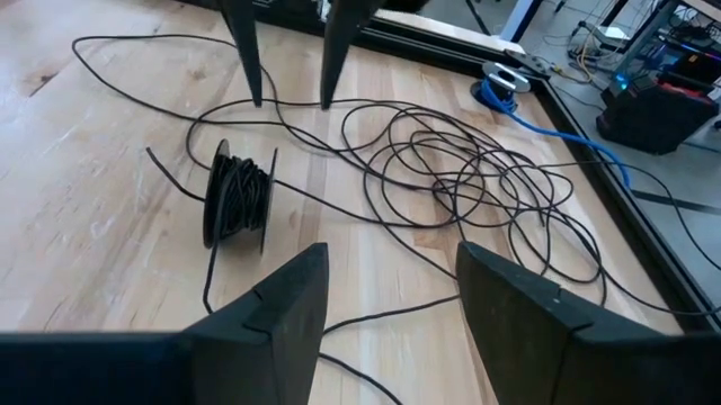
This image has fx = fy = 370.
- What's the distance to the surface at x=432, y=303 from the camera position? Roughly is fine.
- 0.25 meters.
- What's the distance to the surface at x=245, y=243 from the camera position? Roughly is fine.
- 0.24 meters.
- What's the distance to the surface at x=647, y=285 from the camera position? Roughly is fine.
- 0.32 meters.
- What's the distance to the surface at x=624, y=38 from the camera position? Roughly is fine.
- 3.22 meters.
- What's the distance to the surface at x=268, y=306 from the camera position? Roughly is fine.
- 0.07 meters.
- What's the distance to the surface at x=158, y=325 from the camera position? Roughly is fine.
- 0.20 meters.
